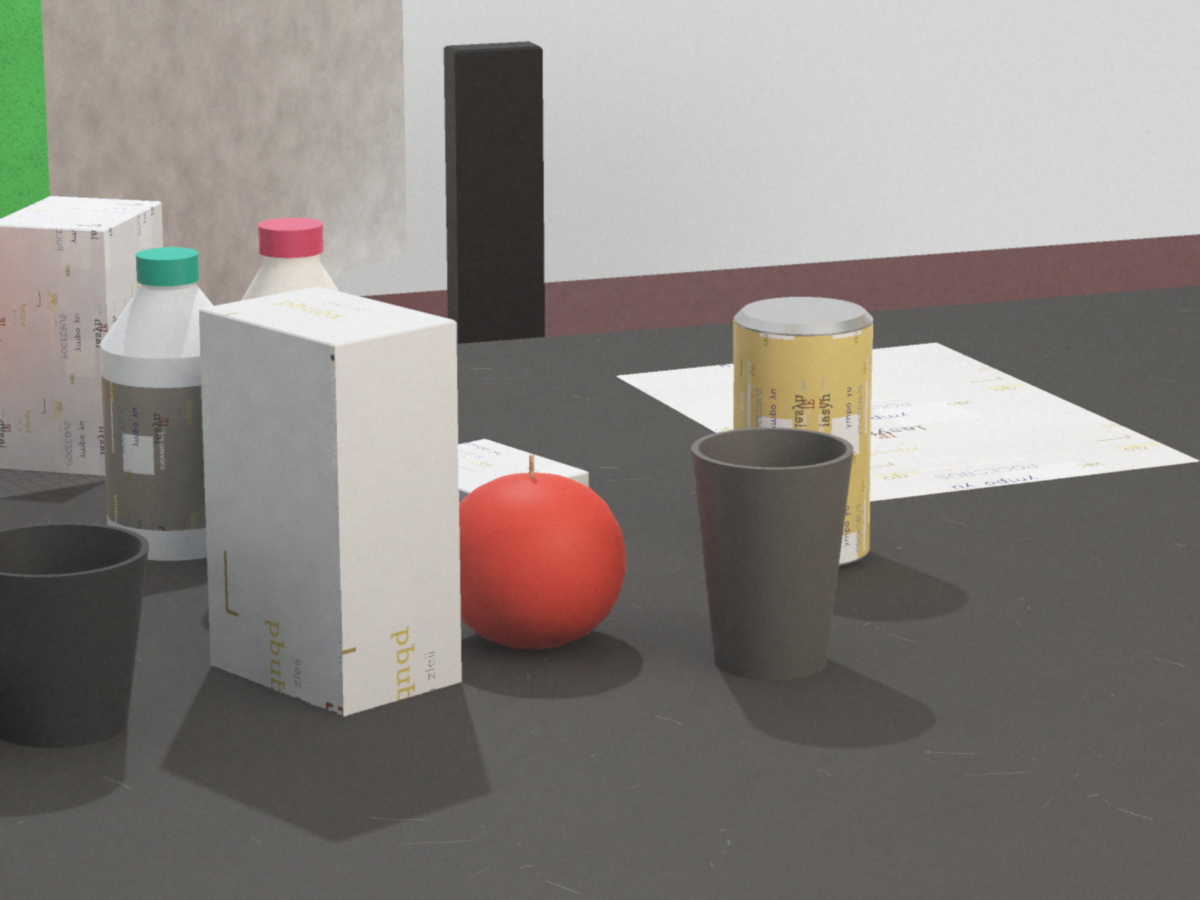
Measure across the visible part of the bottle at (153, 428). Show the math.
True span ≈ 15.0 cm
Opposite edges: (150, 559), (158, 248)
Span in the image = sqrt((158 - 150)^2 + (559 - 248)^2) = 311 px
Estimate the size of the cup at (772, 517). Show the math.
True span ≈ 11.4 cm
Opposite edges: (772, 427), (772, 679)
Span in the image = 679 - 427 = 252 px
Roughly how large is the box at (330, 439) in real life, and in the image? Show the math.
True span ≈ 18.7 cm
Opposite edges: (326, 289), (340, 715)
Span in the image = sqrt((340 - 326)^2 + (715 - 289)^2) = 426 px
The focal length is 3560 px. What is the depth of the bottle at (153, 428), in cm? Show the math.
Distance = focal length * true span / span in the image = 3560 * 15.0 / 311 = 171.7 cm
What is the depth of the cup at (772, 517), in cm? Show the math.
Distance = focal length * true span / span in the image = 3560 * 11.4 / 252 = 161.0 cm
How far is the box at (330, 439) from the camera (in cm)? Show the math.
Distance = focal length * true span / span in the image = 3560 * 18.7 / 426 = 156.3 cm
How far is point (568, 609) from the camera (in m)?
1.553
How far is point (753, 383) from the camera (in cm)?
167.6
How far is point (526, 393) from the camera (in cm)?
203.6
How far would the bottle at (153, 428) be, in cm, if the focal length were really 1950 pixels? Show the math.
Distance = focal length * true span / span in the image = 1950 * 15.0 / 311 = 94.1 cm
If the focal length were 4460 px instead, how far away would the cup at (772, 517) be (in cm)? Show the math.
Distance = focal length * true span / span in the image = 4460 * 11.4 / 252 = 201.8 cm
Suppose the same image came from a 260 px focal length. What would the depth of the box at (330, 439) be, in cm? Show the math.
Distance = focal length * true span / span in the image = 260 * 18.7 / 426 = 11.4 cm
